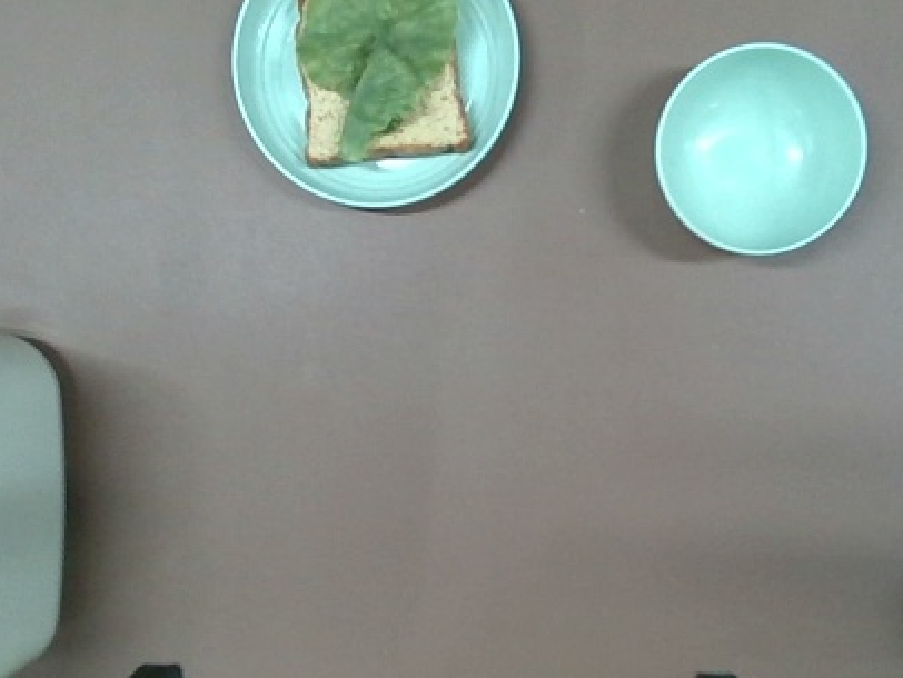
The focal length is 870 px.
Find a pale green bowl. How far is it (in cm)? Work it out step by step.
Pixel: (761, 138)
Opposite edges: (761, 43), (761, 254)
Apparent span = 254 − 43 = 211 px
Physical span ≈ 13.5 cm
Distance = focal length × physical span ÷ apparent span = 870 × 13.5 ÷ 211 = 55.7 cm
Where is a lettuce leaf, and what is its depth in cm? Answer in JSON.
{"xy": [376, 41], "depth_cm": 58.0}
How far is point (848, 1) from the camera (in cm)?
59.4
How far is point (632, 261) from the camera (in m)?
0.616
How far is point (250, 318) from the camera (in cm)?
63.3
